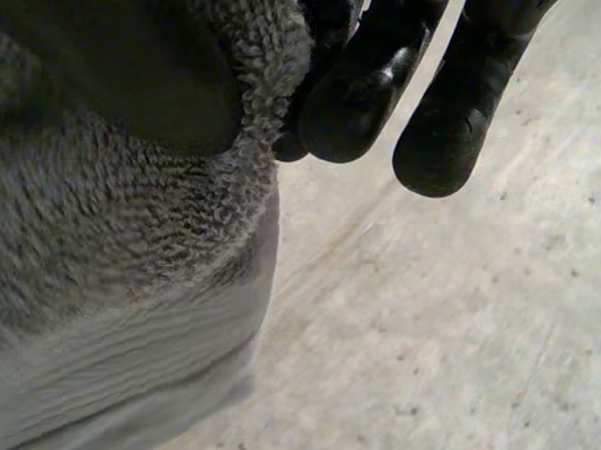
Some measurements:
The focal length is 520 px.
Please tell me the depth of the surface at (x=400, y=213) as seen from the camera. 27.9 inches.
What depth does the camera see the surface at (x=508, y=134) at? 30.9 inches.
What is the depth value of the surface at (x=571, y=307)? 24.9 inches.
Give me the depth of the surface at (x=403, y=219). 27.7 inches.
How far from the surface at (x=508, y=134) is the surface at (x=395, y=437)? 18.6 inches.
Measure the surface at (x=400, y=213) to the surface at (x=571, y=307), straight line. 9.0 inches.
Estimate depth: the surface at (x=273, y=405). 22.6 inches.
